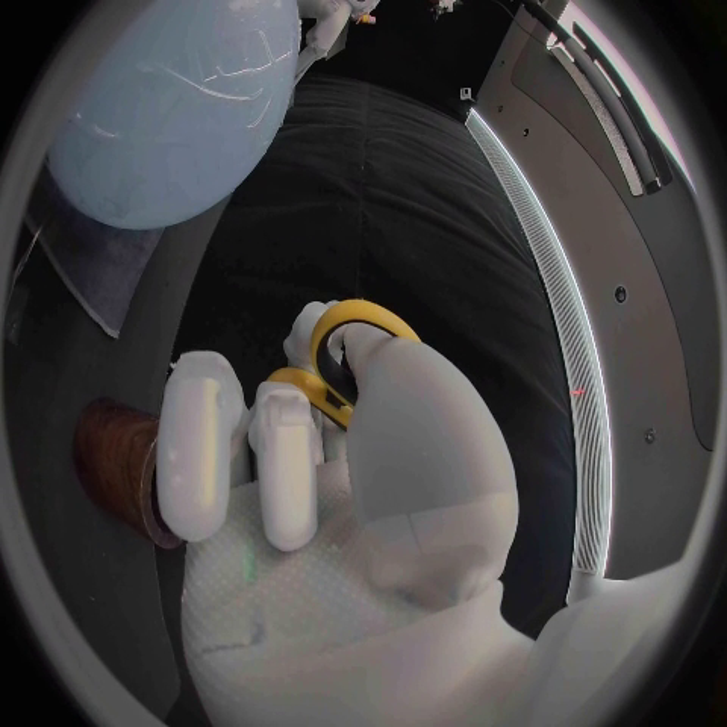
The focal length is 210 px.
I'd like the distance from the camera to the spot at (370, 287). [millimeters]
672 mm

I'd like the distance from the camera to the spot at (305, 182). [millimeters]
731 mm

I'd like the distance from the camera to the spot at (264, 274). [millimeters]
593 mm

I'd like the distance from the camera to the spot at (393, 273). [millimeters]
713 mm

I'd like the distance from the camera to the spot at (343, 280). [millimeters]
652 mm

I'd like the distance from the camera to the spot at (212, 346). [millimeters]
505 mm

